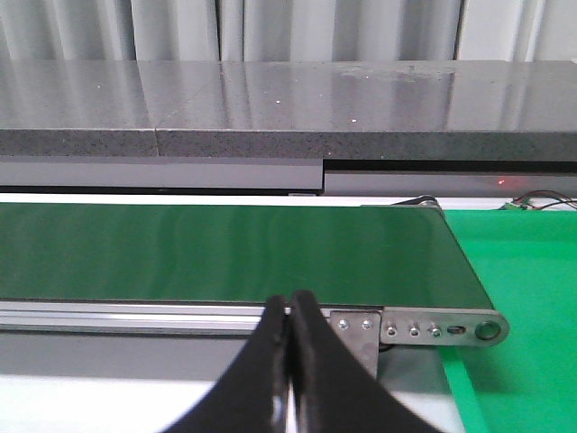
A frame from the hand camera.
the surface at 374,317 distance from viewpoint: 296 millimetres
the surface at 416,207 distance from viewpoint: 428 millimetres
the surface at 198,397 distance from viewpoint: 319 millimetres
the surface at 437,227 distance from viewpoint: 391 millimetres
